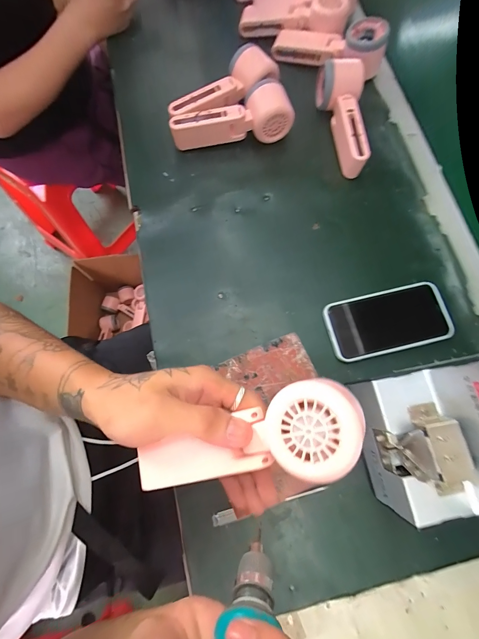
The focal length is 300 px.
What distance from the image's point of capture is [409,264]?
0.385 m

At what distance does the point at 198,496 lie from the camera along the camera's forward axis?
32.0 cm

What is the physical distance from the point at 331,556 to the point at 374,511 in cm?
6.6

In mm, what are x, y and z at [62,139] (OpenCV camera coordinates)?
(-373, -379, 624)

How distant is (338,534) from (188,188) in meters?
0.469

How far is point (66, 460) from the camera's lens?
0.381 metres

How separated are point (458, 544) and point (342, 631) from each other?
149 mm

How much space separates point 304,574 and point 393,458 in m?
0.155

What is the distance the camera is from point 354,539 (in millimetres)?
312

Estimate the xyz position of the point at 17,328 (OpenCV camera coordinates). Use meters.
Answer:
(-0.219, 0.009, 0.291)

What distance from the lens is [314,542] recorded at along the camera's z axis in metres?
0.312

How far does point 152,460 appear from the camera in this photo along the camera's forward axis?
224 mm

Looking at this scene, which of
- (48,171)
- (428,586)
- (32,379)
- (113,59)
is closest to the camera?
(32,379)

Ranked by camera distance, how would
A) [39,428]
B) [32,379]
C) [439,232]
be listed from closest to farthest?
[32,379] → [39,428] → [439,232]

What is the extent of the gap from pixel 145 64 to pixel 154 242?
1.068 ft

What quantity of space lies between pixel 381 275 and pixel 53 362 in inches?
14.92

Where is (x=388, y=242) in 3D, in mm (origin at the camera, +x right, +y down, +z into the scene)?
(200, -104, 397)

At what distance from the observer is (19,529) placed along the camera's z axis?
288 millimetres

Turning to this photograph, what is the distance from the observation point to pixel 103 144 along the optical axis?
649mm

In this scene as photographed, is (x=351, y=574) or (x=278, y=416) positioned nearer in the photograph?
(x=278, y=416)

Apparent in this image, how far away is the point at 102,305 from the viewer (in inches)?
42.01

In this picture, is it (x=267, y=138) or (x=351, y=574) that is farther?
(x=267, y=138)

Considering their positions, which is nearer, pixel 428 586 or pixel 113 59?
pixel 428 586
